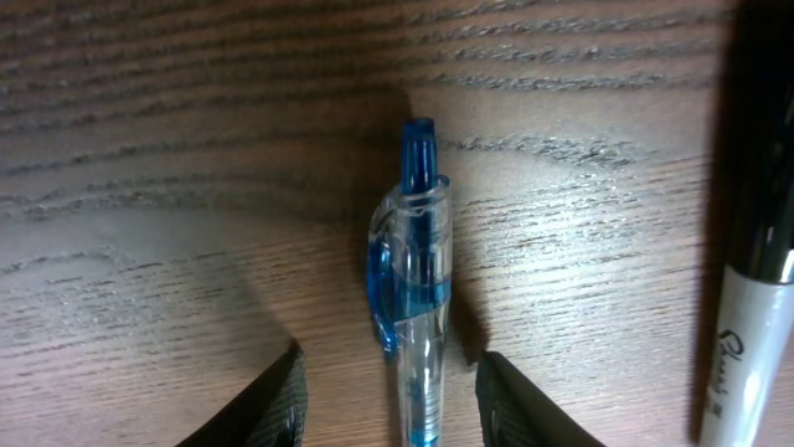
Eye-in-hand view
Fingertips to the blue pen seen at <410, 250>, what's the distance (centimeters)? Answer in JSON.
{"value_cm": 3.8}

